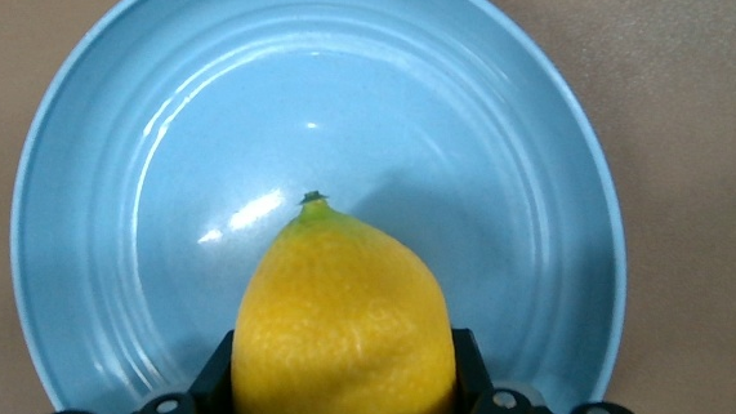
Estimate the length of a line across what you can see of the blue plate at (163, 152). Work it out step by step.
Actual size ≈ 18.6 cm
Opposite edges: (16, 184), (610, 174)
Size in pixels = √((610 − 16)² + (184 − 174)²) = 594 px
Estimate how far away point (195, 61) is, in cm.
16.8
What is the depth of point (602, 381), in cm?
13.9
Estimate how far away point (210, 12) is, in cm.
15.9
